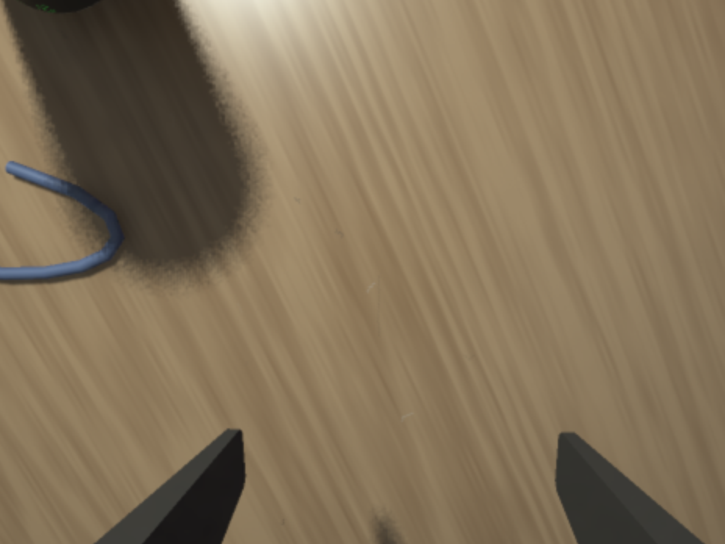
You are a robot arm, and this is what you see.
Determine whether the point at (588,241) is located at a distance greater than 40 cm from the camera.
no

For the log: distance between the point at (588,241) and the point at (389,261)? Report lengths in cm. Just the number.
7.2

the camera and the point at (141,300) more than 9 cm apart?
yes

